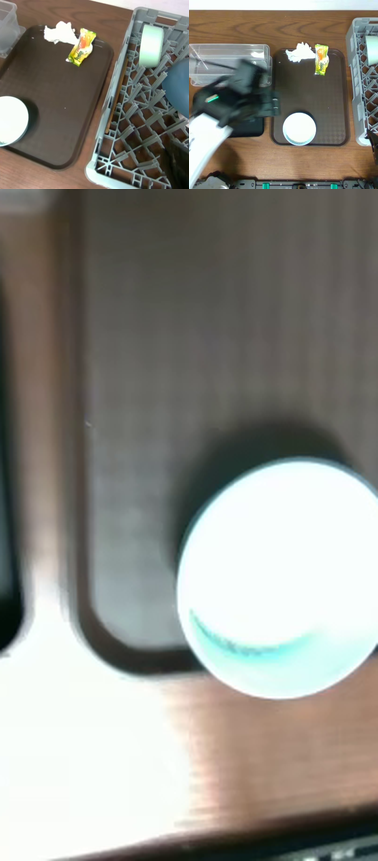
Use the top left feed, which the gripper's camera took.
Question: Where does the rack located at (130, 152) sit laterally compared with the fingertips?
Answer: 12.3 centimeters right

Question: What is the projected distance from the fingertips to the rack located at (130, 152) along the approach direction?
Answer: 22.8 centimeters

